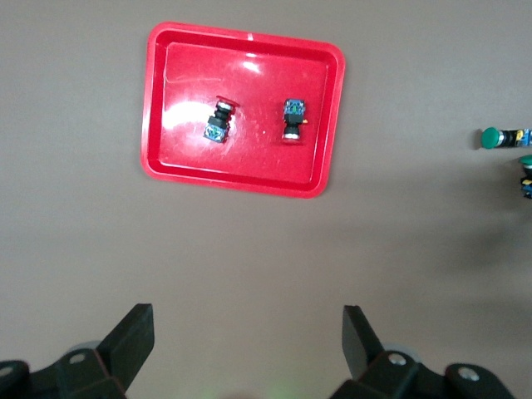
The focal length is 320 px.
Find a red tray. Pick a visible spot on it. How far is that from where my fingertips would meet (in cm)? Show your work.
Where the fingertips would meet: pixel (248, 324), depth ≈ 16.4 cm
Red tray: pixel (196, 64), depth ≈ 56.5 cm
Ahead = object depth - fingertip depth = 56.5 - 16.4 = 40.1 cm
Right of the fingertips ≈ -11.6 cm
Down from the fingertips ≈ -30.6 cm
Distance = sqrt(ahead^2 + right^2 + down^2) = sqrt(40.1^2 + (-11.6)^2 + (-30.6)^2) = 51.8 cm
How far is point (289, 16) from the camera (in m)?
0.551
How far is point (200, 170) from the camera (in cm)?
59.6
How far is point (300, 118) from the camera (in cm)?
55.1
